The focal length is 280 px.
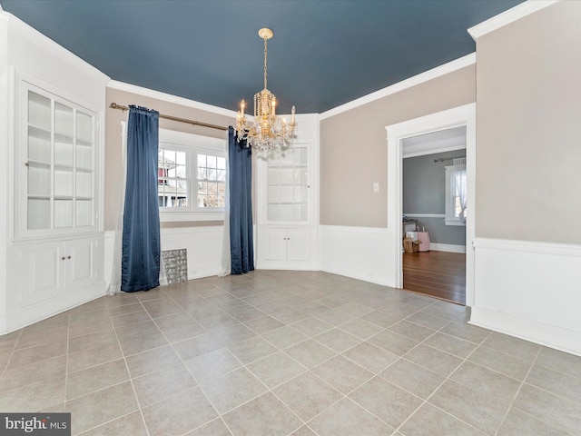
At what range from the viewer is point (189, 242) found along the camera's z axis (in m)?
4.44

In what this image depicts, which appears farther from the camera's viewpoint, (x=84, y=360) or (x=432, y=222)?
(x=432, y=222)

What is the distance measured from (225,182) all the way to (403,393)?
13.1 feet

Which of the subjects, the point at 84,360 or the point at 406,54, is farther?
the point at 406,54

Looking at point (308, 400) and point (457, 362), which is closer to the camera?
point (308, 400)

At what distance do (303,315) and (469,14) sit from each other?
3.28 metres

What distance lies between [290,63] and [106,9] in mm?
1835

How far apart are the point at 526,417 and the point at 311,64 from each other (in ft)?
11.8

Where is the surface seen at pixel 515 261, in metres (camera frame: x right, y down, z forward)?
(2.04, 0.39, 2.50)

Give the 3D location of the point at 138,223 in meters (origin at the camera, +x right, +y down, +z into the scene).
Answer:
(-2.09, 0.08, 3.79)

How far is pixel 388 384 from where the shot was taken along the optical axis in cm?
181

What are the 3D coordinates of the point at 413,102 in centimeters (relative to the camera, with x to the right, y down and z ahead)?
(165, -156, 371)

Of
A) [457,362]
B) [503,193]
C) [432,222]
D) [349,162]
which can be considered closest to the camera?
[457,362]

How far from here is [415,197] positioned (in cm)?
830

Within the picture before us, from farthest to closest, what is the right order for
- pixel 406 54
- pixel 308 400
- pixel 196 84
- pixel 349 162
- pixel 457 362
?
pixel 349 162
pixel 196 84
pixel 406 54
pixel 457 362
pixel 308 400

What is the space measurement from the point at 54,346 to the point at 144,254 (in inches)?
64.2

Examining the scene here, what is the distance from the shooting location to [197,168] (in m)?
4.59

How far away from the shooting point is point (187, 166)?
4.50 metres

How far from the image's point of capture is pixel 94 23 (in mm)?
2609

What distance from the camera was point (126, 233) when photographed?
3734 mm

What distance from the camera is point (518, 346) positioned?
2.30 m

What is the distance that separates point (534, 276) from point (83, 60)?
17.1 ft

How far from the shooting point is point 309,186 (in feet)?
17.0
